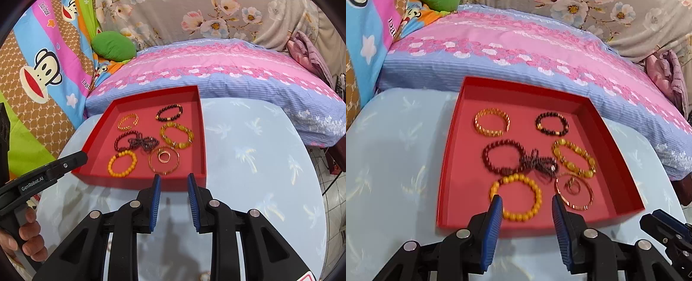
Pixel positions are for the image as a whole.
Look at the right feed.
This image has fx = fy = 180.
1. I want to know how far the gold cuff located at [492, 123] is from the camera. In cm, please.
29.1
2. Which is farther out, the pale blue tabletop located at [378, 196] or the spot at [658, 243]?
spot at [658, 243]
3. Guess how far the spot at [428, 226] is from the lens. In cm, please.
16.2
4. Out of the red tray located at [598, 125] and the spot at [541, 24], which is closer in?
red tray located at [598, 125]
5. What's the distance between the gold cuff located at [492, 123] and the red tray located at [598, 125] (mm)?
183
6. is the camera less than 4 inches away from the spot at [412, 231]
No.
